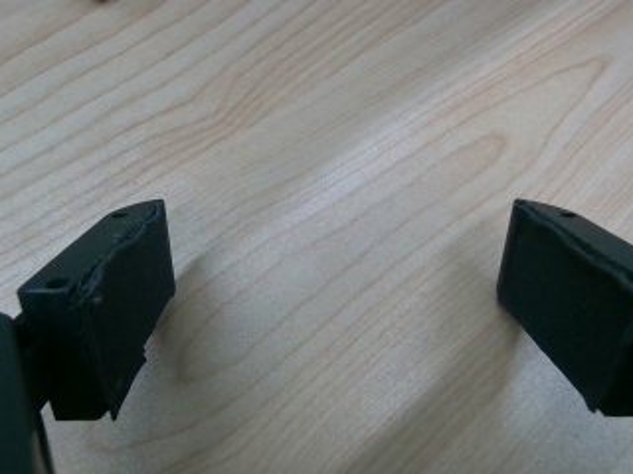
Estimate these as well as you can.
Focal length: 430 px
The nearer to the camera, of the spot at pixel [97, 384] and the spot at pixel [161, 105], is the spot at pixel [97, 384].
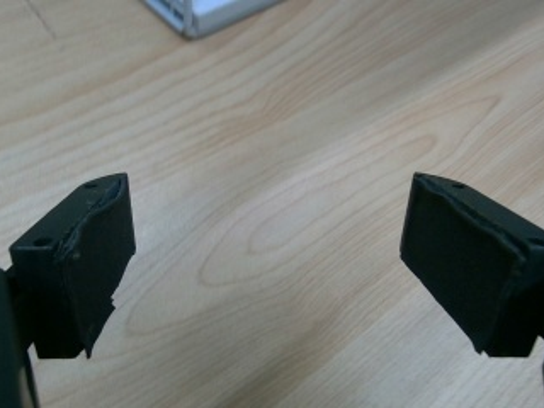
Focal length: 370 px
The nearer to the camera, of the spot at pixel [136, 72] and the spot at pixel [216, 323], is the spot at pixel [216, 323].
